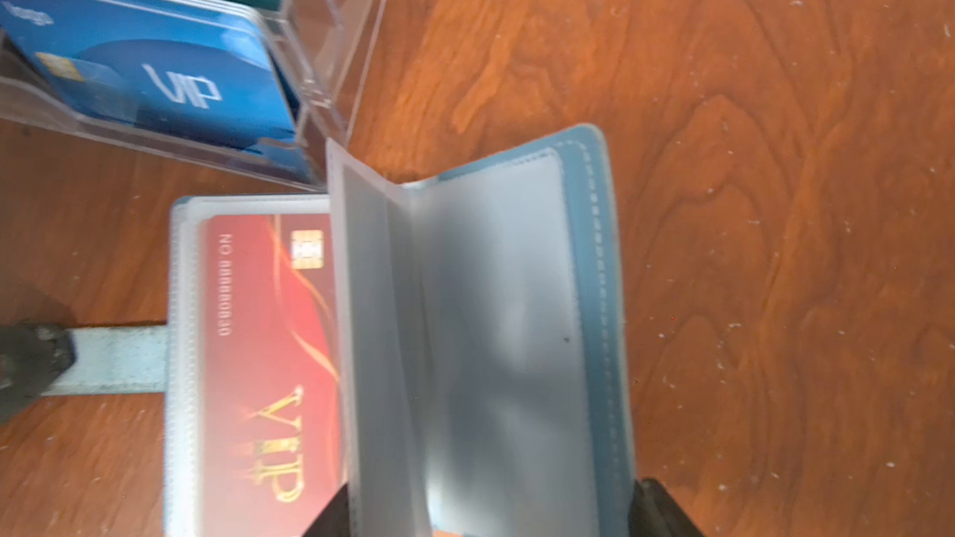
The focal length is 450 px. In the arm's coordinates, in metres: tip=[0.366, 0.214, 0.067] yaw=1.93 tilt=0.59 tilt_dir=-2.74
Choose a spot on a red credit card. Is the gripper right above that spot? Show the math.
Red credit card: pixel (268, 341)
Spot straight below the gripper: (499, 432)
Gap right in the picture ≈ -0.066 m
Gap up in the picture ≈ 0.030 m
Picture right, in the arm's axes = (cos(yaw), sin(yaw)) = (cos(1.93), sin(1.93)) = (-0.352, 0.936)
Picture up, in the arm's axes = (-sin(yaw), cos(yaw)) = (-0.936, -0.352)
Move = gap right * picture right + gap up * picture up = -0.066 * (-0.352, 0.936) + 0.030 * (-0.936, -0.352) = (-0.005, -0.072) m
New position = tip + move = (0.366, 0.214) + (-0.005, -0.072) = (0.361, 0.142) m
Length of the move = sqrt((-0.005)^2 + (-0.072)^2) = 0.072 m
Lined up (within 0.02 m)? 0.072 >= 0.02, so no
